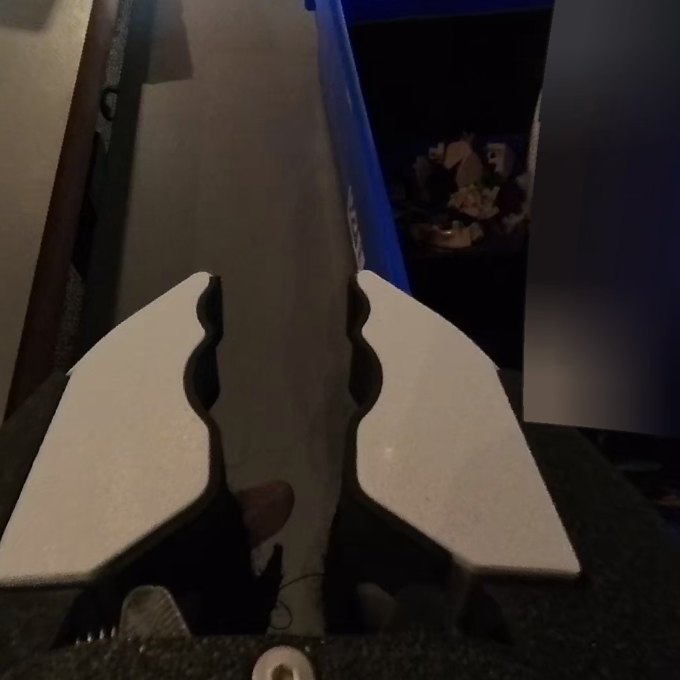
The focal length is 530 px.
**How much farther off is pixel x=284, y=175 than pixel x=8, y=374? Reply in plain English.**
I'd say 0.101 m.

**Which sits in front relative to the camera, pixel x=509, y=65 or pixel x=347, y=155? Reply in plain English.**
Pixel x=347, y=155, I think.

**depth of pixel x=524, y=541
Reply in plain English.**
Looks like 0.070 m.

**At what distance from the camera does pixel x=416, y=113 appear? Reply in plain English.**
Approximately 0.275 m.

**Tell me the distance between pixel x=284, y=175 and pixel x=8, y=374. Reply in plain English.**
0.167 m or so.

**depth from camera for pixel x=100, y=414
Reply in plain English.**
Pixel x=100, y=414 sits about 0.082 m away.

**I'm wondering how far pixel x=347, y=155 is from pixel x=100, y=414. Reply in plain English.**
Around 0.154 m.

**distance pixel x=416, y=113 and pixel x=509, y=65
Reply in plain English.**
The distance is about 0.047 m.

